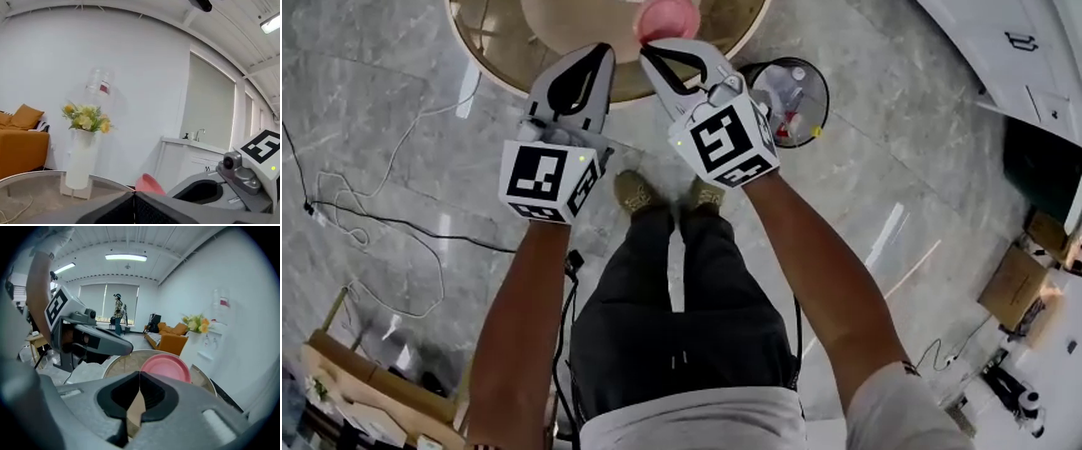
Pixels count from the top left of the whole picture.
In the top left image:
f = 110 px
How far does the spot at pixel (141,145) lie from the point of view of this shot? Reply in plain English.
In camera coordinates, the spot at pixel (141,145) has a depth of 1.30 m.

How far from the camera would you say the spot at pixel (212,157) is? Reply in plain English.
From where the picture was taken, the spot at pixel (212,157) is about 0.98 m away.

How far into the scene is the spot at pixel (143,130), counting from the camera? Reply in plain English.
Along the camera's viewing axis, the spot at pixel (143,130) is 1.35 m out.

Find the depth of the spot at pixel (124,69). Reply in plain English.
Looking through the camera, the spot at pixel (124,69) is about 1.46 m away.

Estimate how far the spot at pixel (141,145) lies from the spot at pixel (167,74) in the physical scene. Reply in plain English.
The spot at pixel (141,145) lies at a distance from the spot at pixel (167,74) of about 1.08 m.

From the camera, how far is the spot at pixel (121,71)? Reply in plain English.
The camera is separated from the spot at pixel (121,71) by 1.44 m.

